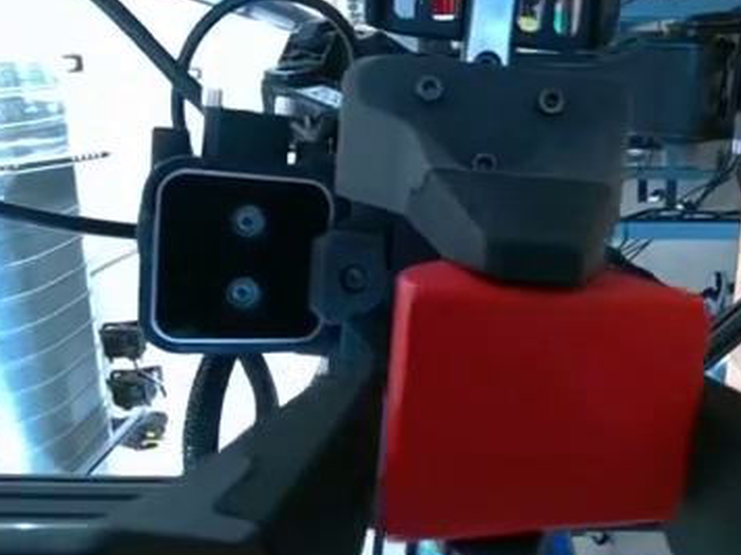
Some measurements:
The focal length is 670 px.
> If something struck the red block at pixel (544,377) on its right as seen in the photo, would the red block at pixel (544,377) move toward the edge or the middle of the frame?
the middle
> If a grasp were aimed at the exact centre of this view, on which side of the gripper would the red block at pixel (544,377) be, right or left?
right
